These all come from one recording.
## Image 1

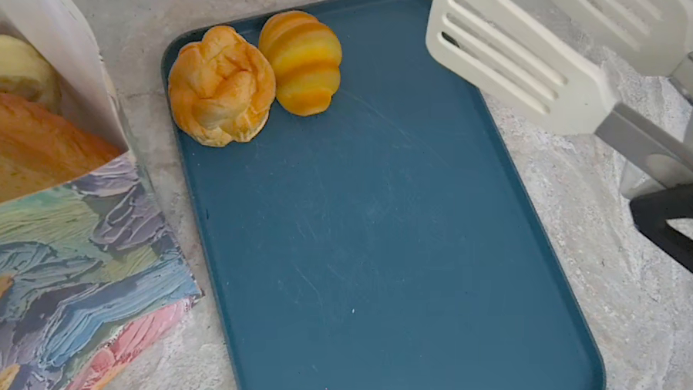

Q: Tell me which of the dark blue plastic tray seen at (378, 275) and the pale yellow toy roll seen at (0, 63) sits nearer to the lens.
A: The pale yellow toy roll.
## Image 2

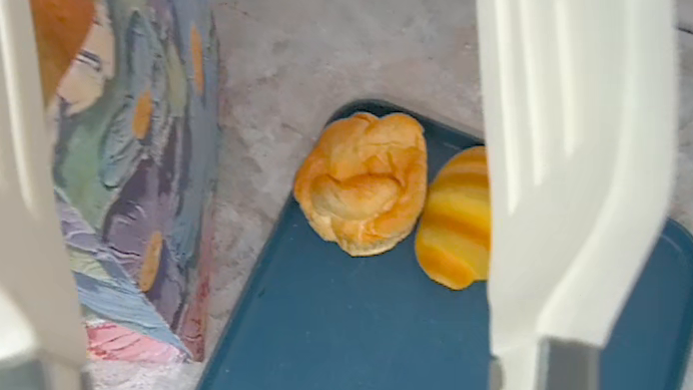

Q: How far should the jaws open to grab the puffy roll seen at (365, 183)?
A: 3.3 inches.
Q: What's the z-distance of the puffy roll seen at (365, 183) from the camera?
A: 16.3 inches.
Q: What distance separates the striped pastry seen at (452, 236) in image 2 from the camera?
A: 16.3 inches.
